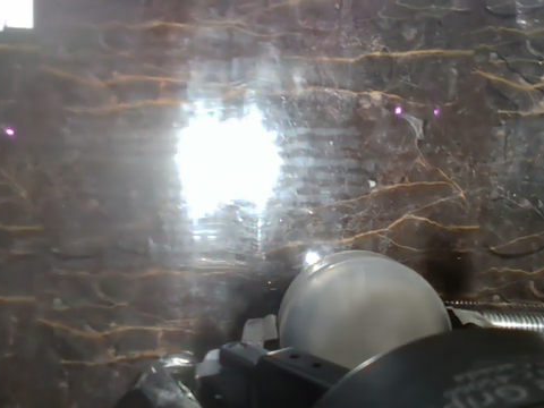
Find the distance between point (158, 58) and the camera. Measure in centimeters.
30.3 cm
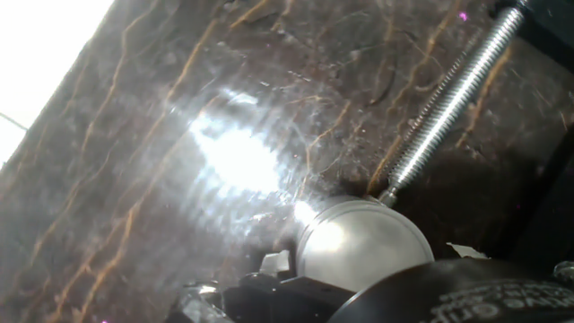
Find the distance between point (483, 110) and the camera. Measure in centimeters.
27.7 cm
